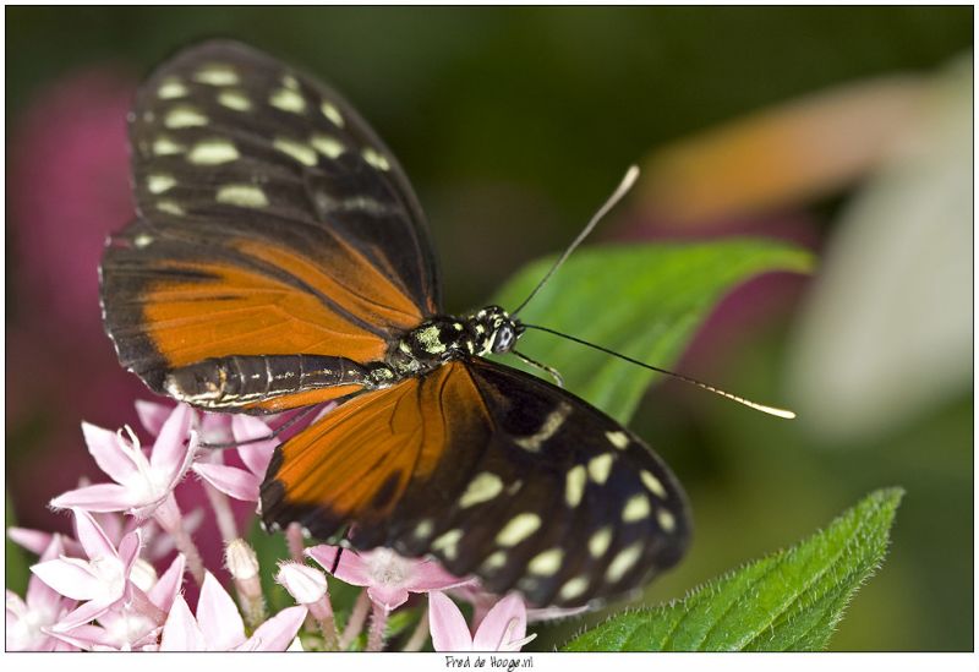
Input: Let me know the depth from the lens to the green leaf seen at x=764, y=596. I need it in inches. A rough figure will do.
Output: 6 inches
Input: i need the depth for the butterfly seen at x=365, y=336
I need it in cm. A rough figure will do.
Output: 17 centimetres
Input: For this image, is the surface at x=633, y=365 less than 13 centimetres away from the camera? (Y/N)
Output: N
